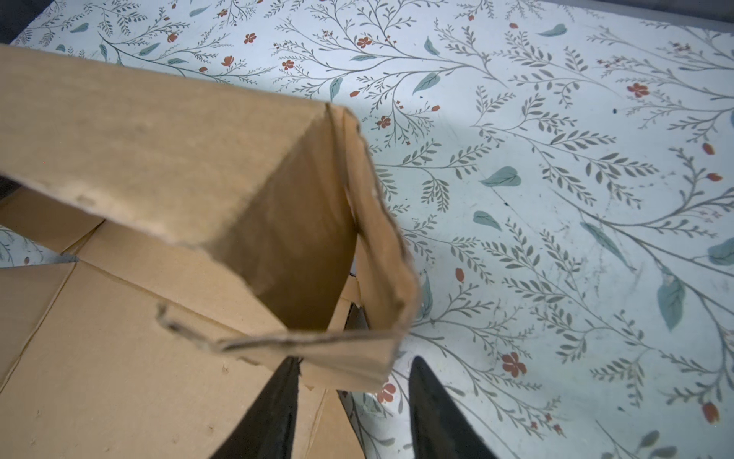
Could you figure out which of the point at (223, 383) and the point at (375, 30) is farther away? point at (375, 30)
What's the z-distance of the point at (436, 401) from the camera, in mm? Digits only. 70
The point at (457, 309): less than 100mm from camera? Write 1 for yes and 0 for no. 0
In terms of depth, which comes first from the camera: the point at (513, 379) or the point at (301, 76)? point at (513, 379)
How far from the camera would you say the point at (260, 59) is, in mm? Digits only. 307
